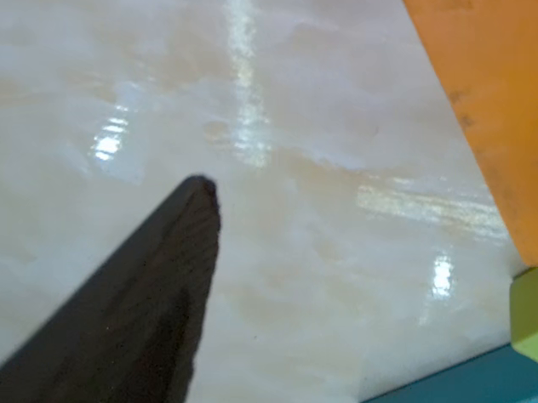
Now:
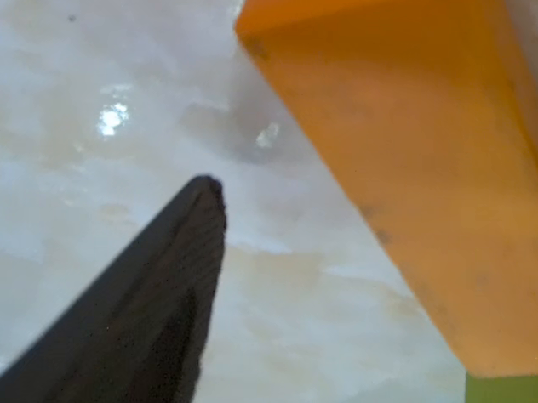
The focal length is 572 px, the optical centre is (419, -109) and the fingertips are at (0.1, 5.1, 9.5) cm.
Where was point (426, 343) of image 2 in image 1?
[474, 254]
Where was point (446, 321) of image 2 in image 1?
[509, 206]
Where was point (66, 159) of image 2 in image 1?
[183, 79]
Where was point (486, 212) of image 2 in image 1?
out of view
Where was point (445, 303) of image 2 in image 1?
[510, 186]
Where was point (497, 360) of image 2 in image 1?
out of view
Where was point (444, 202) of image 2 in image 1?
[520, 81]
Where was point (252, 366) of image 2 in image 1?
[315, 290]
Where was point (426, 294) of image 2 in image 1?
[496, 178]
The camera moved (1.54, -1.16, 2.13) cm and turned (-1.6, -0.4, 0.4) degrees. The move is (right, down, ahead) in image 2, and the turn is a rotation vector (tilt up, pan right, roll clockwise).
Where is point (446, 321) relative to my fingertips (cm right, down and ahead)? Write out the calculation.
In image 1: (509, 206)
Lens distortion: small
With the camera's turn undone = (509, 206) rotated by (1.6, 0.4, -0.4) degrees = (514, 185)
Shift in y = 185 - 321 = -136 px
Pixels from centre = 185 - (-109) = 294 px
Depth = (focal length * move down - pixels from centre * move ahead) / shift = (572 * (-1.16) - 294 * 2.13) / (-136) = (-663.52 - 626.22) / (-136) = -1289.74 / (-136) = 9.5 cm
Right of the camera: about 0.5 cm
Down from the camera: about 6.7 cm
Offset = (right, down, depth) - fingertips = (0.5, 6.7, 9.5) - (0.1, 5.1, 9.5) = (0.4, 1.6, 0.0) cm
Would closing now pinch that exact spot? maybe
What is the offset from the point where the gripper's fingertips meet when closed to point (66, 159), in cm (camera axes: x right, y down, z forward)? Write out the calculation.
In image 1: (183, 79)
Lens distortion: small
With the camera's turn undone = (183, 79) rotated by (1.6, 0.4, -0.4) degrees = (191, 63)
Shift in x = 191 - 66 = 125 px
Pixels from centre = 191 - 419 = -228 px
Depth = (focal length * move right - pixels from centre * move ahead) / shift = (572 * 1.54 - (-228) * 2.13) / 125 = (880.88 - (-485.64)) / 125 = 1366.52 / 125 = 10.9 cm
Right of the camera: about -6.7 cm
Down from the camera: about 4.8 cm
Offset = (right, down, depth) - fingertips = (-6.7, 4.8, 10.9) - (0.1, 5.1, 9.5) = (-6.8, -0.3, 1.4) cm
Would closing now pinch that exact spot? no
